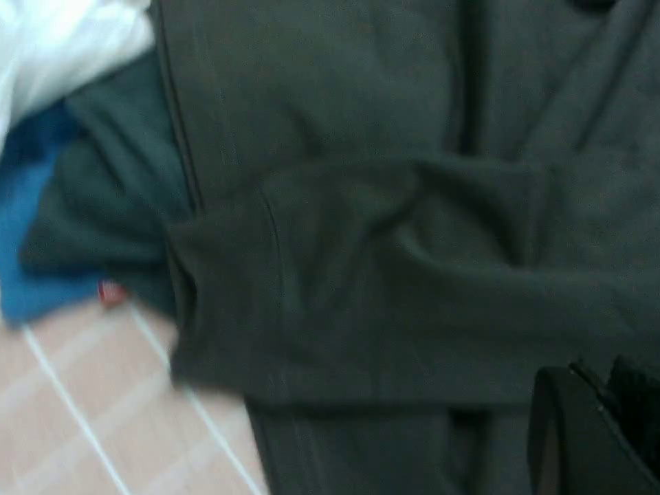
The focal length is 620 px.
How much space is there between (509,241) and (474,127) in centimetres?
7.0

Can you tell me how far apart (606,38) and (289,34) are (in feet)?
0.602

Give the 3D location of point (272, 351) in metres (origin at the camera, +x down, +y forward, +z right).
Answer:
(0.052, 0.309, -0.028)

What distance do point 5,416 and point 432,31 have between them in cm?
30.9

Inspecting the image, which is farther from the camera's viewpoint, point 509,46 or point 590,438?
point 509,46

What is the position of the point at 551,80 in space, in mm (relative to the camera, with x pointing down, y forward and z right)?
(-96, 355, 128)

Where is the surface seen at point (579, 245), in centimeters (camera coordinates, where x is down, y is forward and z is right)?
(-0.1, 32.4, 13.2)

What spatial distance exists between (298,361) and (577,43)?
246mm

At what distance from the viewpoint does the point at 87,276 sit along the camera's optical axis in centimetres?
31.5

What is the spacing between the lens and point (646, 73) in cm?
35.0

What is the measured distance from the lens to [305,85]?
335mm

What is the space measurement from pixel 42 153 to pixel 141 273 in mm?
90

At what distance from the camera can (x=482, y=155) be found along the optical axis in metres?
0.342

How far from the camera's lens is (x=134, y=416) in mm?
303

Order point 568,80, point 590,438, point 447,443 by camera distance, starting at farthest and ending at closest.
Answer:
1. point 568,80
2. point 447,443
3. point 590,438

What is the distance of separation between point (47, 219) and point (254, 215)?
96mm

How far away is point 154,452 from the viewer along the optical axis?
29.7 cm

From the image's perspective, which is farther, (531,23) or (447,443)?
(531,23)

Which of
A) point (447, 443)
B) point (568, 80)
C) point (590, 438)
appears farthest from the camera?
point (568, 80)

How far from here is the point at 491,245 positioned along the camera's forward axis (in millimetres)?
326

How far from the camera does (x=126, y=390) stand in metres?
0.307

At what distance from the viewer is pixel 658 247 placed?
32.2 cm

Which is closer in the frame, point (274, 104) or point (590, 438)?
point (590, 438)
